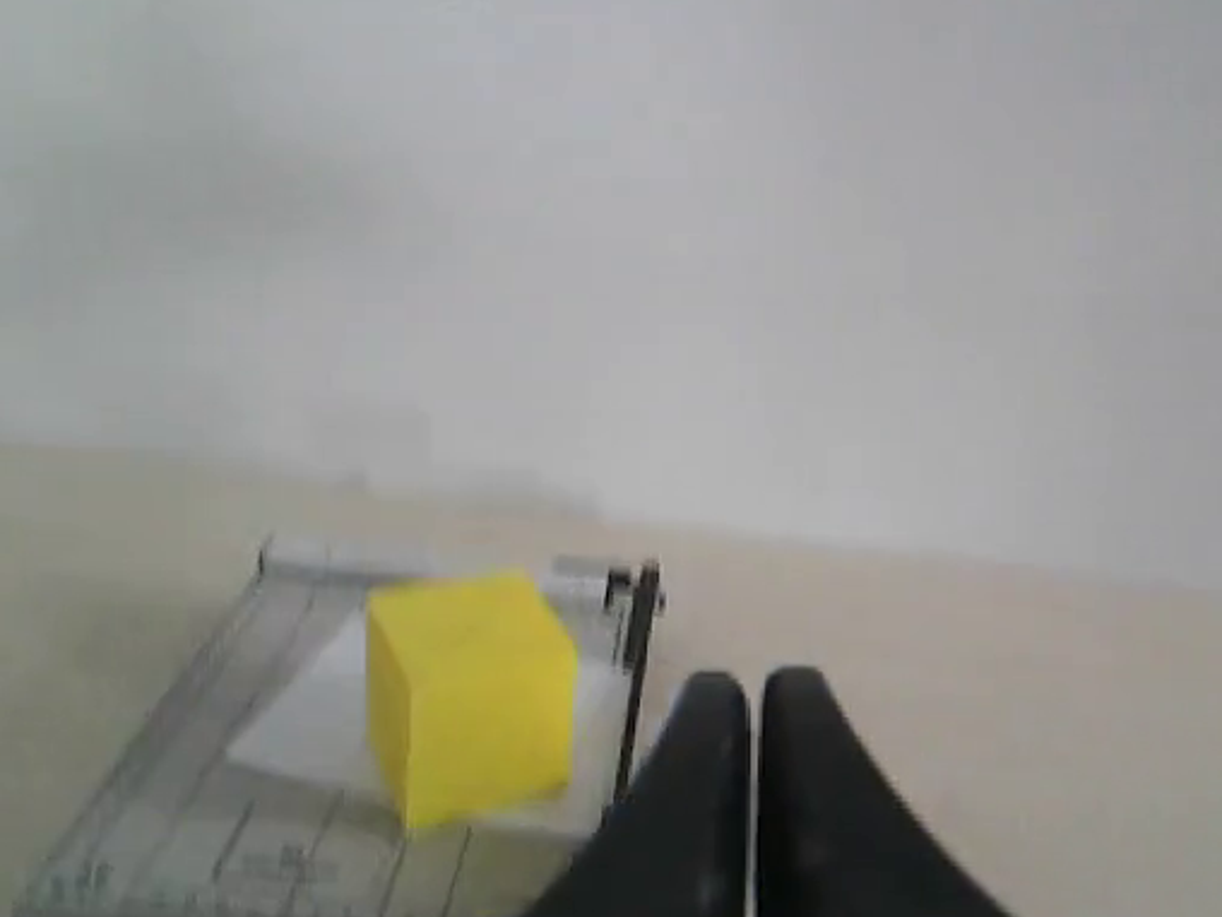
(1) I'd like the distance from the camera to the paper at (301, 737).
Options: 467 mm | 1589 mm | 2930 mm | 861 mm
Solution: 467 mm
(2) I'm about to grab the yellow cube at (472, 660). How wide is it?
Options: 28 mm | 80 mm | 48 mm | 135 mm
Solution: 80 mm
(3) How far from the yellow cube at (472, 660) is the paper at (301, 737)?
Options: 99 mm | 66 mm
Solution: 99 mm
